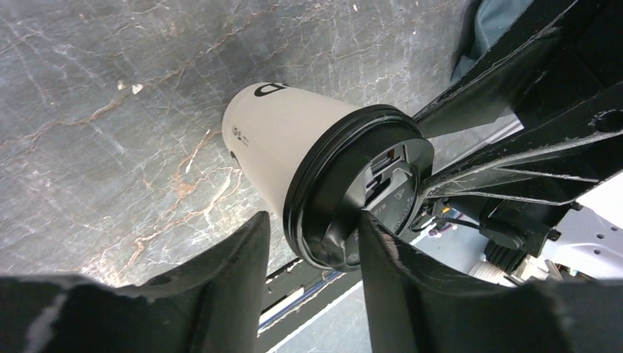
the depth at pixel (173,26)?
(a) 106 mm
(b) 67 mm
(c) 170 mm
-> (c)
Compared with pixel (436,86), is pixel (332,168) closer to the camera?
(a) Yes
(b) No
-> (a)
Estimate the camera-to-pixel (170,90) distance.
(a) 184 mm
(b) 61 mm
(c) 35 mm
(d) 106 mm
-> (a)
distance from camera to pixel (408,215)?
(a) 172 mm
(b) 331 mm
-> (a)
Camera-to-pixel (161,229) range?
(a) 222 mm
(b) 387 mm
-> (a)
